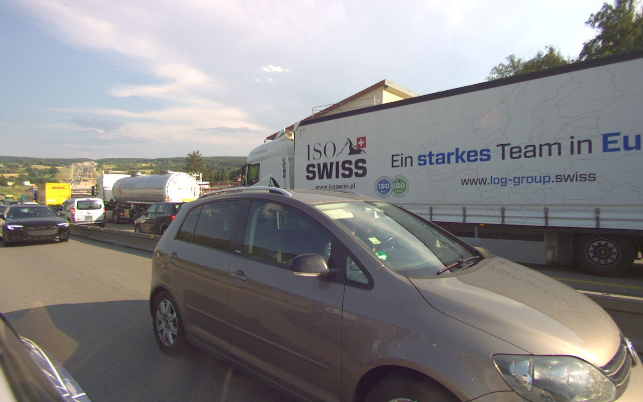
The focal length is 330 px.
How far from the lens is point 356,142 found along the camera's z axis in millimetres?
9659

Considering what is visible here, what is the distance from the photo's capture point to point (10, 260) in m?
8.80

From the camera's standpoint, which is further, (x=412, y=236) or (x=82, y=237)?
(x=82, y=237)

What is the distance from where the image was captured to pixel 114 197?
2414 cm

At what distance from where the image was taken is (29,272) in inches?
286

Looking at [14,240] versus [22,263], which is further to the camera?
[14,240]

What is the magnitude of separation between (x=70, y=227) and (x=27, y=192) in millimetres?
61354

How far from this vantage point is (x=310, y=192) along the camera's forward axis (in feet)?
12.1

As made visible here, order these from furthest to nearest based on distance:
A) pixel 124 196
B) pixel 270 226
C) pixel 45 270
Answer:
1. pixel 124 196
2. pixel 45 270
3. pixel 270 226

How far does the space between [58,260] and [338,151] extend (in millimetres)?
8064

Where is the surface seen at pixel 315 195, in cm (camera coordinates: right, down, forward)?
(0, -4, 325)

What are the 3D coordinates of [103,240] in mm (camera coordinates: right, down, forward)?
(-7969, 1490, 12518)

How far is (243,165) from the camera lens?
1296 cm

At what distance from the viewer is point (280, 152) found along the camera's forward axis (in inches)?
461

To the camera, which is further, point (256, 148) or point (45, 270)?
point (256, 148)

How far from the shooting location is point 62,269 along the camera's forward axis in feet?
25.0

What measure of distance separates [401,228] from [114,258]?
8.67m

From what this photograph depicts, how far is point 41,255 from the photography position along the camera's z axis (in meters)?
9.75

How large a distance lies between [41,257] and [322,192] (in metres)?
9.75

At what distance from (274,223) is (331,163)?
22.5ft

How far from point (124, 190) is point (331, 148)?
18.5m

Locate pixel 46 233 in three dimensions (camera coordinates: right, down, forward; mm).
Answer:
(-10025, 1206, 12387)

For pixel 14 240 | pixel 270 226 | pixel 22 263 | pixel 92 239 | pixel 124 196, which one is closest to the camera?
pixel 270 226
